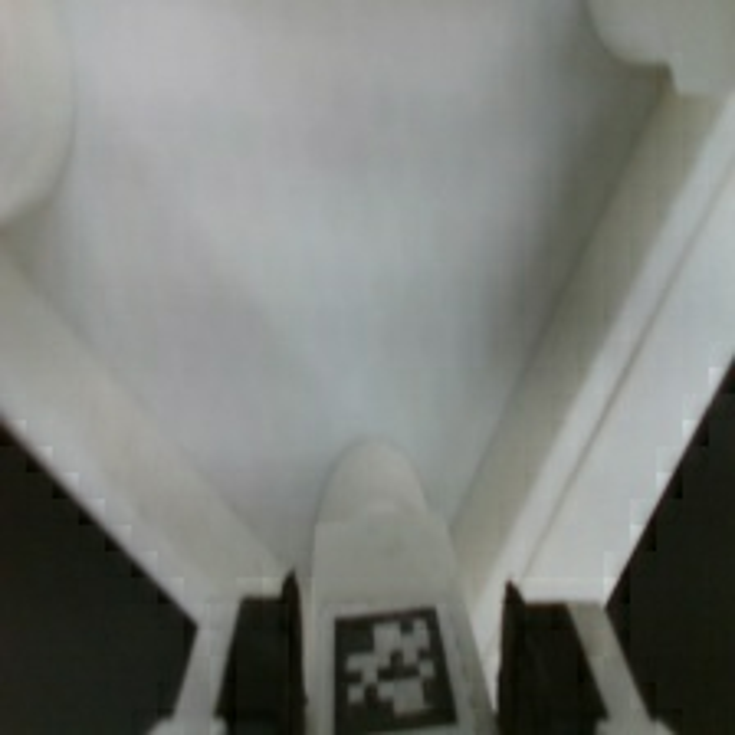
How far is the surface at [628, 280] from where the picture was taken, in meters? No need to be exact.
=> 0.12 meters
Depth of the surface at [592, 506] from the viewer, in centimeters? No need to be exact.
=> 13 centimeters
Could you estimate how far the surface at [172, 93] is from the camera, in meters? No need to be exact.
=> 0.13 meters
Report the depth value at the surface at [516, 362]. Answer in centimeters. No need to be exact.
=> 15 centimeters
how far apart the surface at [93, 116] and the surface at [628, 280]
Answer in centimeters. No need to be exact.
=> 13 centimeters
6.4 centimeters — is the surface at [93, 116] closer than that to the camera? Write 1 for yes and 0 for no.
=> 0
